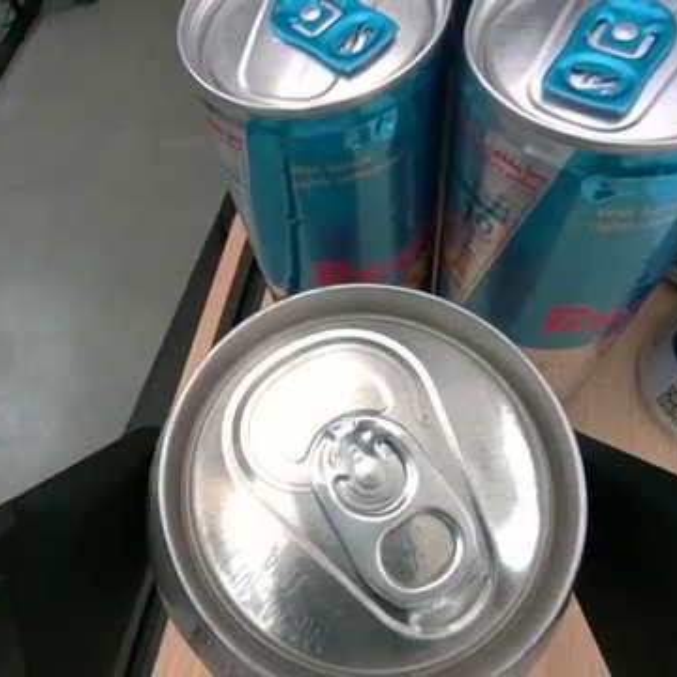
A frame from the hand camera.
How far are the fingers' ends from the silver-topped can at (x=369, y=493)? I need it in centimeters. 2.9 centimeters from the fingertips.
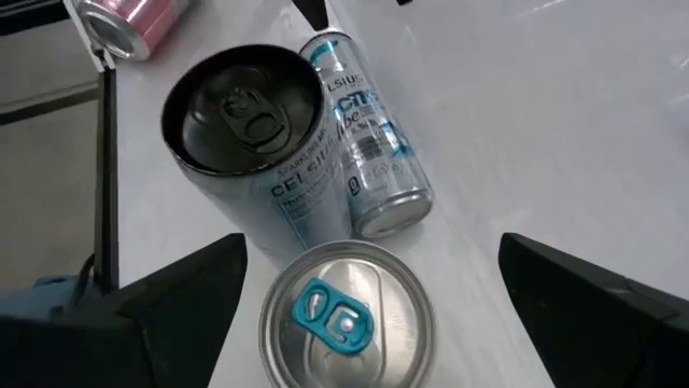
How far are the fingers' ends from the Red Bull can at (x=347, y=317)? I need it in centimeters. 2.1 centimeters from the fingertips.
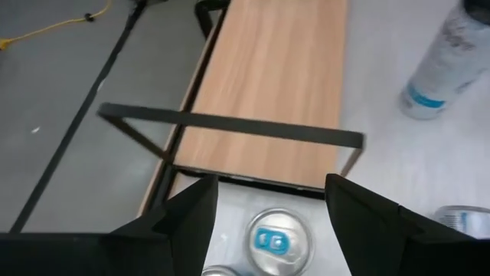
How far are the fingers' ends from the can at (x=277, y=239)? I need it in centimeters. 8.3 centimeters from the fingertips.
